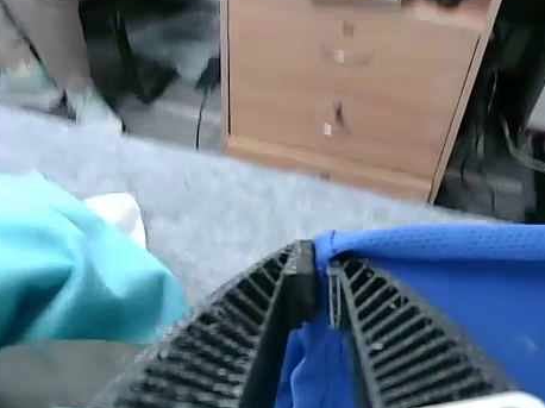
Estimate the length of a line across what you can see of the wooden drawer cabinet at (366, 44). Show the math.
Real span: about 49.9 cm
Endpoints: (224, 44), (484, 44)
Span in the image = 484 - 224 = 260 px
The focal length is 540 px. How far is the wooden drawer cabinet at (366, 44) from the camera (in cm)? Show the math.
Depth = focal length * real span / span in the image = 540 * 49.9 / 260 = 103.6 cm
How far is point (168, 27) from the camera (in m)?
1.90
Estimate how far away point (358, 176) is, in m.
1.19
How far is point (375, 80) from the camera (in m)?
1.05
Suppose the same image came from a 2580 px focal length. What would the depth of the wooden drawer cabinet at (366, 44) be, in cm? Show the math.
Depth = focal length * real span / span in the image = 2580 * 49.9 / 260 = 495.2 cm
